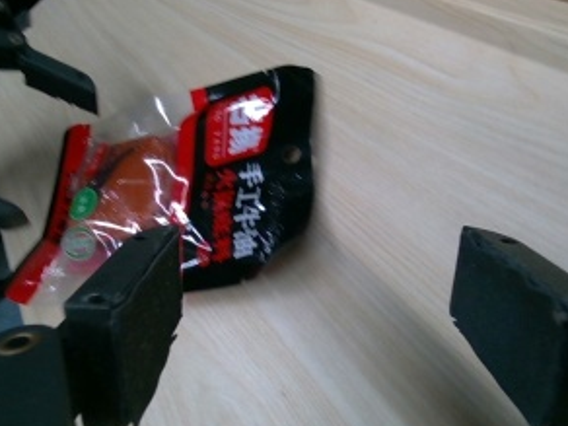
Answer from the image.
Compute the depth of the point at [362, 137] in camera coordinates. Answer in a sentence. It's roughly 18.3 centimeters from the lens.
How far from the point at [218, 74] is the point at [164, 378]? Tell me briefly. approx 17.0 centimeters
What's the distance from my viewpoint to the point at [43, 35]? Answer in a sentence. The camera is 40.8 centimeters from the point at [43, 35].
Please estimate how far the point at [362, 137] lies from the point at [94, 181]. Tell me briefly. Estimated: 13.2 centimeters.
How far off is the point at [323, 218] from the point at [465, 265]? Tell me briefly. Best guess: 8.2 centimeters.
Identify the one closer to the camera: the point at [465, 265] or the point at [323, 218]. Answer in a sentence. That would be the point at [465, 265].
